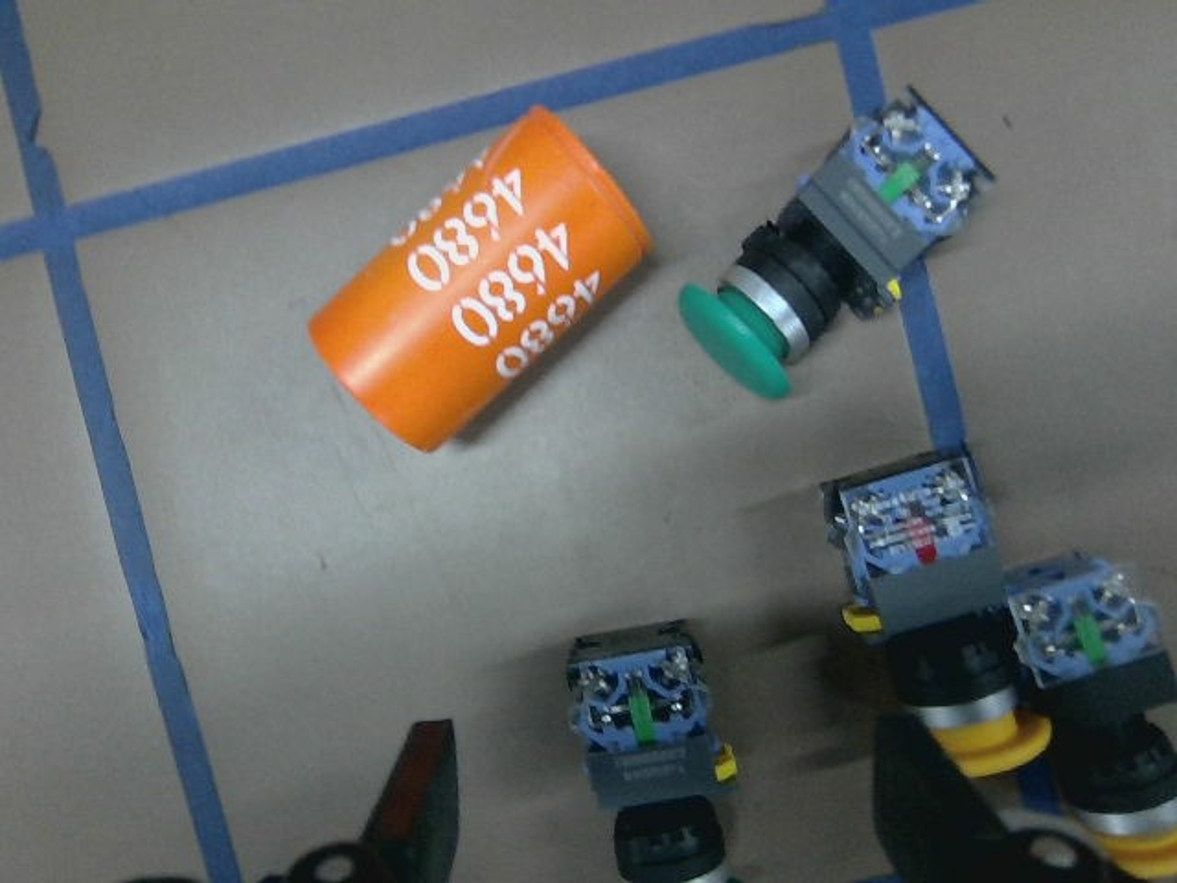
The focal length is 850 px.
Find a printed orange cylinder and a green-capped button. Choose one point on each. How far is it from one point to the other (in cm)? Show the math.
Printed orange cylinder: pixel (501, 265), depth ≈ 20.1 cm
Green-capped button: pixel (729, 326), depth ≈ 20.8 cm
Offset in the image plane ≈ 5.6 cm
Depth offset = 20.8 − 20.1 = 0.7 cm
Straight-line distance = √(offset in the image plane² + depth offset²) = √(5.6² + 0.7²) = 5.6 cm
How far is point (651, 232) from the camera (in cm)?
24.5
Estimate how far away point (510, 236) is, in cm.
20.0
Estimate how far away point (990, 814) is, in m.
0.12
